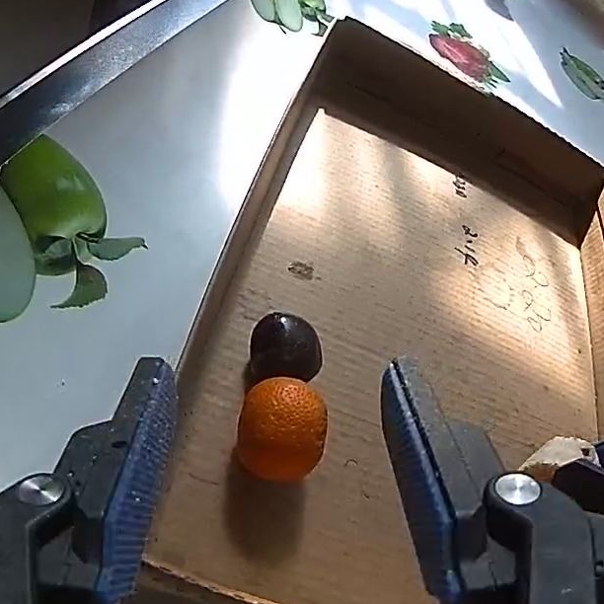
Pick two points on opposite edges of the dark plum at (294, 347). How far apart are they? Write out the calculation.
True size ≈ 2.5 cm
Endpoints: (249, 347), (321, 347)
Size in pixels = 321 - 249 = 72 px
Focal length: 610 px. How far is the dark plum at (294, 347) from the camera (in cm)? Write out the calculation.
Depth = focal length × true size / size in pixels = 610 × 2.5 / 72 = 21.2 cm
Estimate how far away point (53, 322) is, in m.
0.193
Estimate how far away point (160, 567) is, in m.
0.123
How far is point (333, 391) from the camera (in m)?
0.221
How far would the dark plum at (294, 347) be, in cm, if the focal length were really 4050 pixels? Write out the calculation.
Depth = focal length × true size / size in pixels = 4050 × 2.5 / 72 = 140.6 cm
